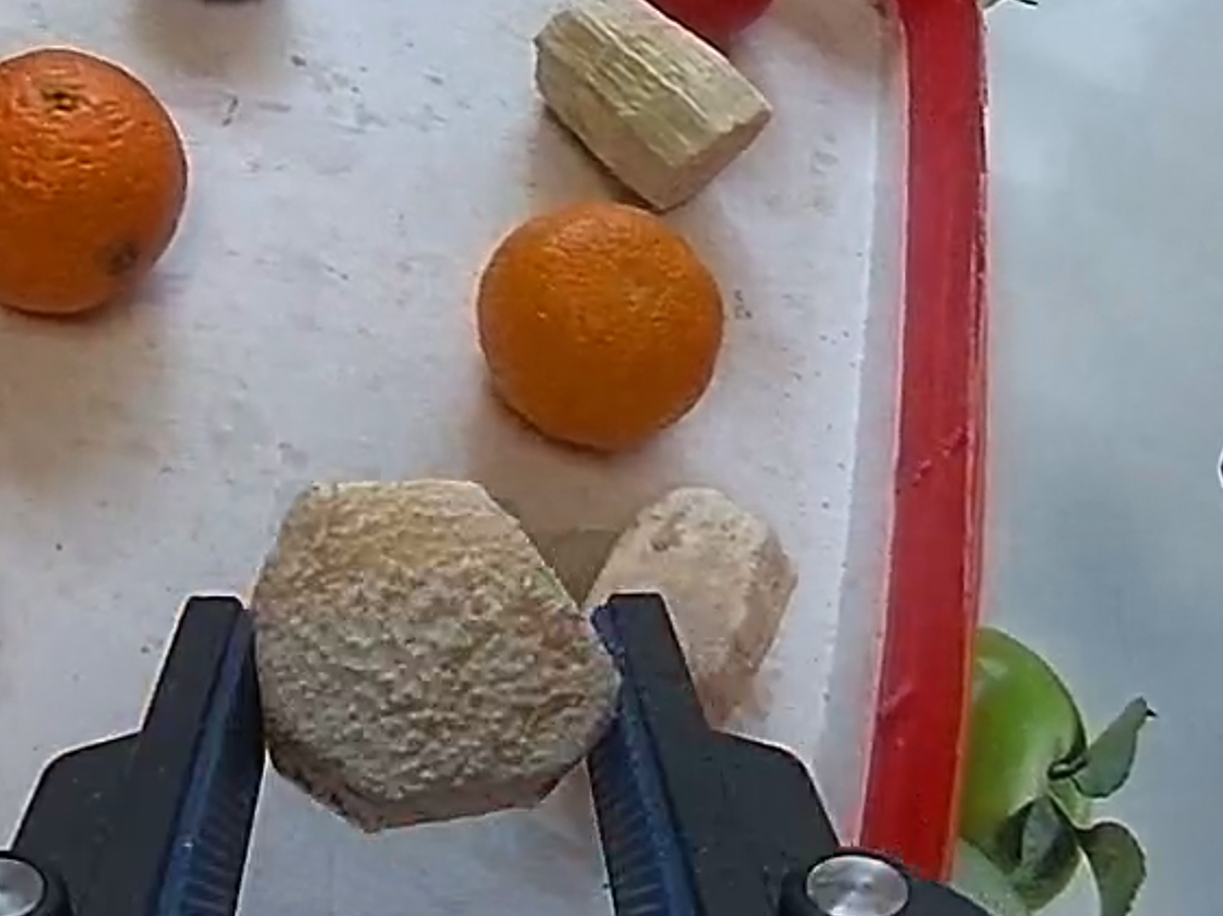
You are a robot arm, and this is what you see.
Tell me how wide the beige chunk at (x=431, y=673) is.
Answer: 0.027 m
